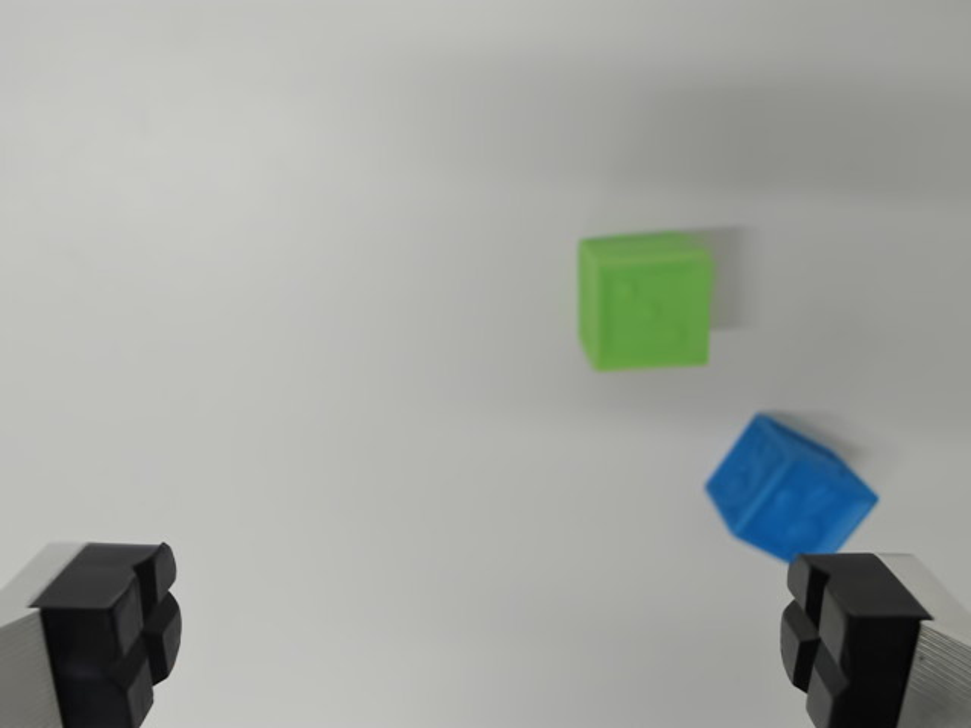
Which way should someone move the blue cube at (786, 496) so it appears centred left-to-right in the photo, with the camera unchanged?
left

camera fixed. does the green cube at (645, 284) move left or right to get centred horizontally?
left

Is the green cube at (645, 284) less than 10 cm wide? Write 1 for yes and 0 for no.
1

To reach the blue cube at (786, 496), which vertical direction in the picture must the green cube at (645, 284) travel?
down

